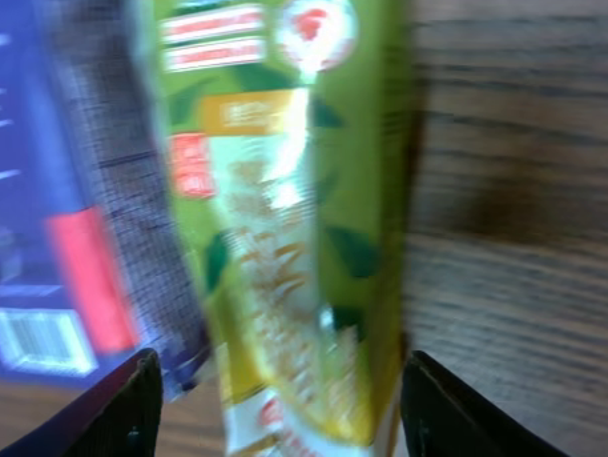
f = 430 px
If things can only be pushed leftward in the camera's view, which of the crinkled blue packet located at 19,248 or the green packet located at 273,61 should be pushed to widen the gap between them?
the crinkled blue packet
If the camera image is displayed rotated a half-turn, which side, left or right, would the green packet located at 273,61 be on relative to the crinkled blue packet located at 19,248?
left
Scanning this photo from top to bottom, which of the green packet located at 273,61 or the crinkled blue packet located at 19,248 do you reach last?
the crinkled blue packet
